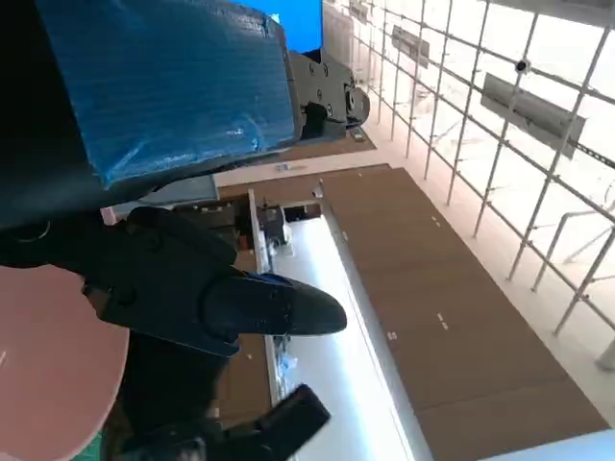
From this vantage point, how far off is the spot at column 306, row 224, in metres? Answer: 3.540
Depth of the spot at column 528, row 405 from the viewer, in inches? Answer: 79.5
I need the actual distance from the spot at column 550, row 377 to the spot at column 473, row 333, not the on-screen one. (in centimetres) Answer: 45.6
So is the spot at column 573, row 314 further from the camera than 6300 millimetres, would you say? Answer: no
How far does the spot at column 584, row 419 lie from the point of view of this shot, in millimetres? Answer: 1963
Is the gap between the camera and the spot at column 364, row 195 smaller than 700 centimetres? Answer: yes
